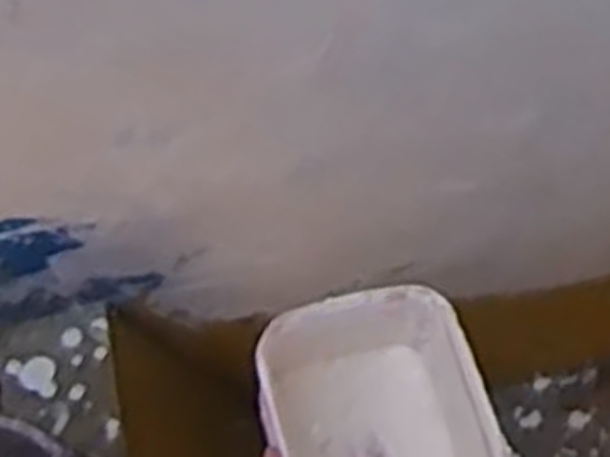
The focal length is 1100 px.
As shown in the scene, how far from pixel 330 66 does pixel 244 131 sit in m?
0.08

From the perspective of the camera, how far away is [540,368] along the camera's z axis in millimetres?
1587

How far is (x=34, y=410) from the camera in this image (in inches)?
37.89

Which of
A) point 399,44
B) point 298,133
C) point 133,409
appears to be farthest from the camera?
point 133,409

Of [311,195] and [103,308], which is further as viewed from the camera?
[103,308]

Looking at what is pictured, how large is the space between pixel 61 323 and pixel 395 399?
1.326 ft

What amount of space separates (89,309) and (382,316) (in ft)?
1.34

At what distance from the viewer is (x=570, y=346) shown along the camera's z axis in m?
1.58

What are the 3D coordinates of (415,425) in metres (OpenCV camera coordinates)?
(0.066, 0.115, 0.647)

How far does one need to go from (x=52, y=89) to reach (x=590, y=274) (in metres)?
0.66

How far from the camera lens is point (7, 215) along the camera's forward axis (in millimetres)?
791

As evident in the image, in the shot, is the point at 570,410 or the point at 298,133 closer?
the point at 298,133

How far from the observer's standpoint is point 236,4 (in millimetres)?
593

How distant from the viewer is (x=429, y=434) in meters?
0.64

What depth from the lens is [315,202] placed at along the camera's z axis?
0.83 meters

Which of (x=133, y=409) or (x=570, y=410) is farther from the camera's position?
(x=570, y=410)

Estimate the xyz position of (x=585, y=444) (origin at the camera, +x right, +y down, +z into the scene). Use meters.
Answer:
(0.403, 0.313, 1.554)

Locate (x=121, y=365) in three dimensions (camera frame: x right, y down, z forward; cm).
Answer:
(-14.3, 11.1, 95.2)

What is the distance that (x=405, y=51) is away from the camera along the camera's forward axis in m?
0.66

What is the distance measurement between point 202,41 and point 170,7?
35mm

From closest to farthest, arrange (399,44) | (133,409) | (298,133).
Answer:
(399,44), (298,133), (133,409)

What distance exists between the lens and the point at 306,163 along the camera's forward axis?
769 millimetres

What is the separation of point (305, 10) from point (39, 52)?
13.8 centimetres
